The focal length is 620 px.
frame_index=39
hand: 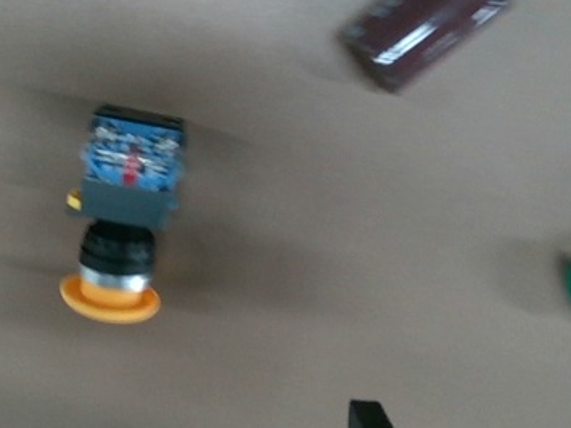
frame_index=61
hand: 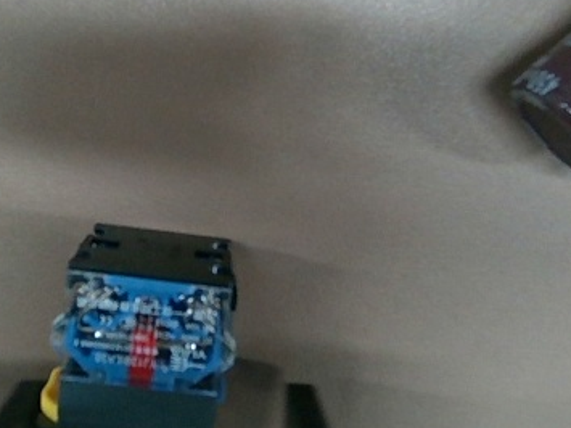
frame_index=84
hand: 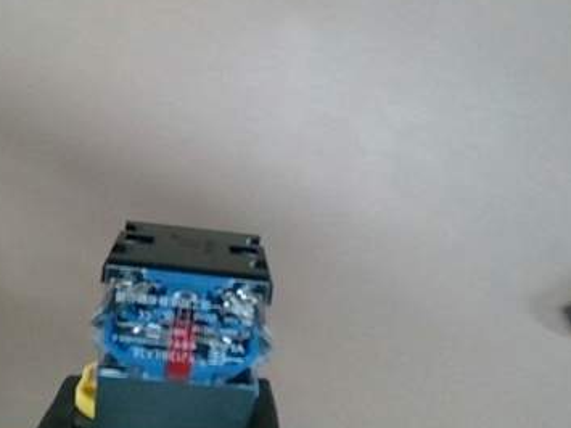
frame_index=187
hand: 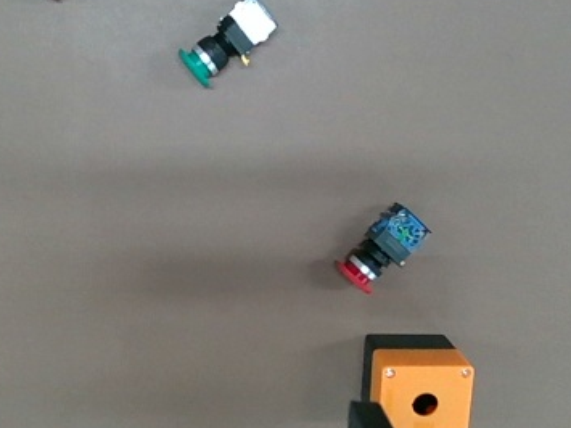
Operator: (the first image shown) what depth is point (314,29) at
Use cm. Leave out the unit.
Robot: 23.6
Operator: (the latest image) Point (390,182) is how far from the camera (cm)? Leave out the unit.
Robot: 56.2
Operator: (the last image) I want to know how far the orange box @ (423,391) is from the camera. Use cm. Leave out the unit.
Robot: 55.3
